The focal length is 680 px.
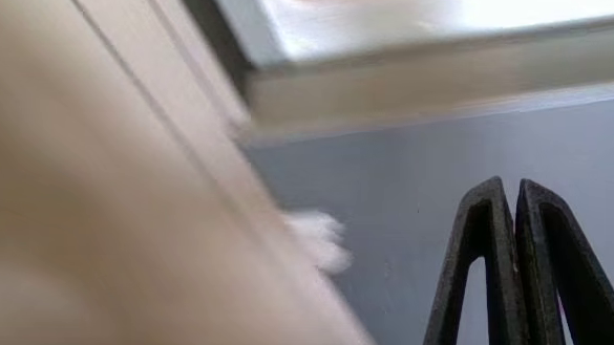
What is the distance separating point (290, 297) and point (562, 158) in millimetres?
482

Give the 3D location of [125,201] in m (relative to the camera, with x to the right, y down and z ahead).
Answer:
(-0.175, 0.031, 0.727)

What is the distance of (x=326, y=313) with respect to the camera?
2.992ft

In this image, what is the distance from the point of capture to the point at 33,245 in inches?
31.94

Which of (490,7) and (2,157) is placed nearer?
(490,7)

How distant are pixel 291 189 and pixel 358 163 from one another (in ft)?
0.208

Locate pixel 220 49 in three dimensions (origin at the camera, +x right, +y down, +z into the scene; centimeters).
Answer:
(-6.2, -9.4, 55.7)

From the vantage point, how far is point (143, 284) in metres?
0.874

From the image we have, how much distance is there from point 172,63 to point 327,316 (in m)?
0.469

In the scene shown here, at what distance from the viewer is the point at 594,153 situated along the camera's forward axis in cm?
46.8

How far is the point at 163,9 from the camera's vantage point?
0.521 m

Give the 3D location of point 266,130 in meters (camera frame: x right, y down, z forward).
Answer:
(-0.026, -0.028, 0.489)

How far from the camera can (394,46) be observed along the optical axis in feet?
1.610

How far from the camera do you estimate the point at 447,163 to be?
19.43 inches

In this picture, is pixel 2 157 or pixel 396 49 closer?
pixel 396 49

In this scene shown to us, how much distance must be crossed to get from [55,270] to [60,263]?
16 millimetres

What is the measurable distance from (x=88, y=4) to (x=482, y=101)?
0.931ft

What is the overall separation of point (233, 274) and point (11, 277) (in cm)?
25.7

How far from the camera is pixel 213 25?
0.536 meters

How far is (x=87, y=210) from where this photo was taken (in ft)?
2.450

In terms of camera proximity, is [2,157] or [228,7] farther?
[2,157]
